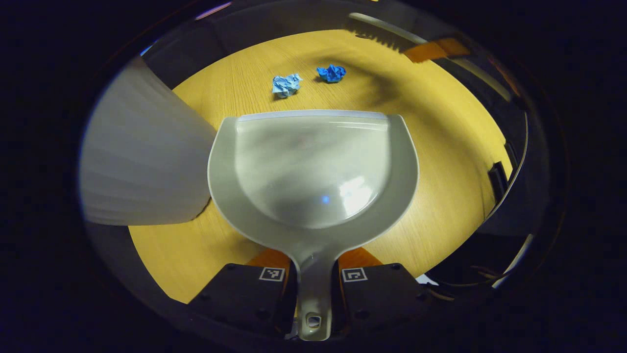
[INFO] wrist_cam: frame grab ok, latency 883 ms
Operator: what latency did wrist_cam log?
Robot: It logged a latency of 883 ms.
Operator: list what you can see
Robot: dustpan, brush, two crumpled blue bits, white ribbed object, table, gripper jaws
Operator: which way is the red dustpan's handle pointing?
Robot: it's grey/white, not red; handle points towards the gripper
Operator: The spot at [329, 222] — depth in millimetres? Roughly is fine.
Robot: 152mm.
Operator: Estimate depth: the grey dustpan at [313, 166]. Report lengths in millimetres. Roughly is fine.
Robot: 164mm.
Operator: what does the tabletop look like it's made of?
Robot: It looks like light wood or a wood-grain laminate.
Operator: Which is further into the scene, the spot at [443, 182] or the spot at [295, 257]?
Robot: The spot at [443, 182].
